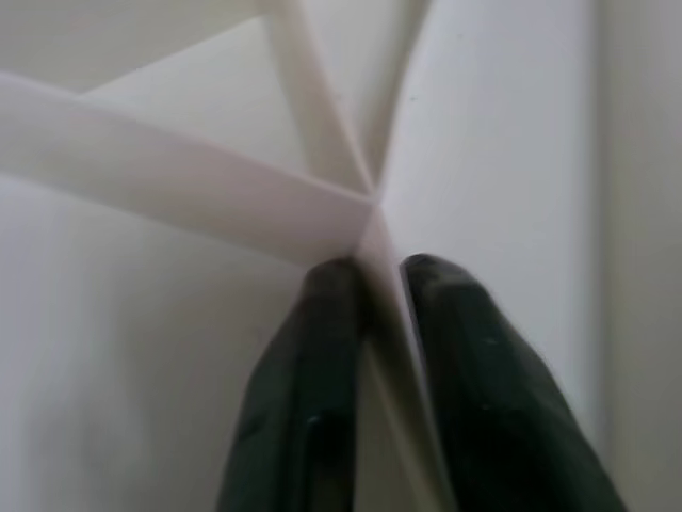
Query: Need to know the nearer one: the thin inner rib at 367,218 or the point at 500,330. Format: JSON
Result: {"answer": "point at 500,330"}
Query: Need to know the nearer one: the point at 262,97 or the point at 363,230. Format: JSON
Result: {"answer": "point at 363,230"}
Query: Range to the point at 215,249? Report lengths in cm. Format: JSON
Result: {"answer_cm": 10.1}
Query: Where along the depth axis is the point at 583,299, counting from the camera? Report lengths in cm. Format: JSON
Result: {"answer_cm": 10.3}
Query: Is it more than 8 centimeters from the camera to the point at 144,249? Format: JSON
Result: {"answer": true}
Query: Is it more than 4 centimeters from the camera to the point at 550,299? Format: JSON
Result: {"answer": true}
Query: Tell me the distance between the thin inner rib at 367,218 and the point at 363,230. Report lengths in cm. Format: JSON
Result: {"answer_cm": 0.4}
